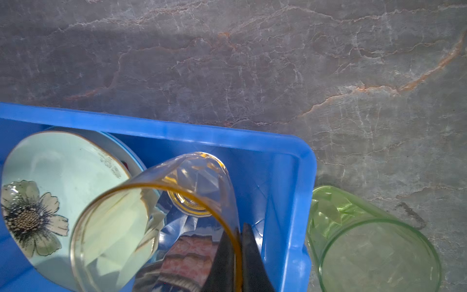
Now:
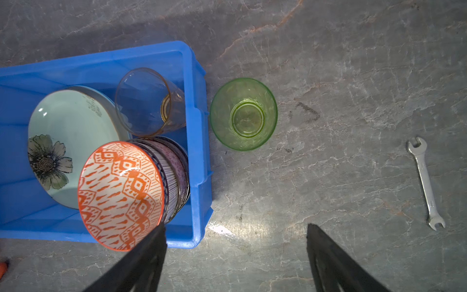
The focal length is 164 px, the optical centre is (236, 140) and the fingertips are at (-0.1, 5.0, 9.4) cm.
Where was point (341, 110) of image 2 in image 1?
[457, 224]
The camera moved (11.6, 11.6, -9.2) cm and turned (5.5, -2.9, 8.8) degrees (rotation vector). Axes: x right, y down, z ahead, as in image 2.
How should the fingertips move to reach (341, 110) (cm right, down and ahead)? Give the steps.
In image 1: (457, 224)
Lens distortion: small
Without the rotation = (457, 224) rotated by (-5.5, 2.9, -8.8) degrees = (507, 212)
Shift in x = 507 - 341 = 166 px
Pixels from centre = 507 - 236 = 271 px
Depth = (focal length * move right - pixels from centre * move ahead) / shift = (164 * 11.6 - 271 * (-9.2)) / 166 = (1902.4 - (-2493.2)) / 166 = 4395.6 / 166 = 26.5 cm
Right of the camera: about 17.0 cm
Down from the camera: about -4.6 cm
From the fingertips = (right, down, depth) - fingertips = (17.0, -4.6, 26.5) - (-0.1, 5.0, 9.4) = (17.1, -9.6, 17.1) cm
Would closing now pinch that exact spot? no
